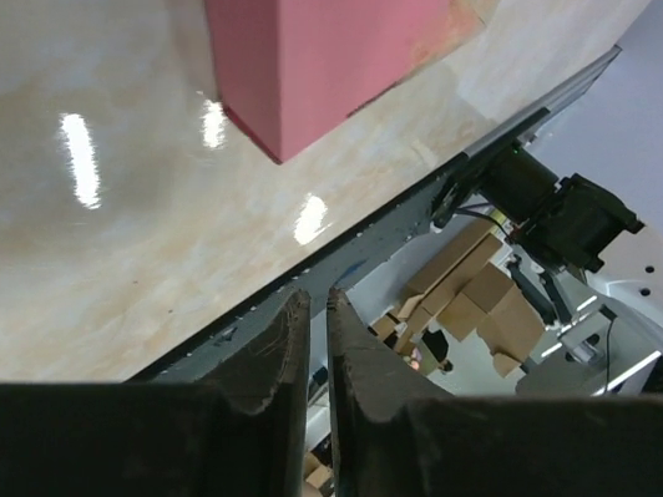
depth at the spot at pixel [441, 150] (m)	0.36
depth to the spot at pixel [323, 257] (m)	0.33
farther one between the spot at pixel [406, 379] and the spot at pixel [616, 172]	spot at pixel [616, 172]
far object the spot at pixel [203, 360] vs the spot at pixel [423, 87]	spot at pixel [203, 360]
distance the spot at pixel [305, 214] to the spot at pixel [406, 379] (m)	0.17
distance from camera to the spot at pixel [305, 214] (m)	0.25
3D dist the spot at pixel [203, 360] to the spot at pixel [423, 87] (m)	0.20
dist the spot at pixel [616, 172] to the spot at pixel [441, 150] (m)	0.53
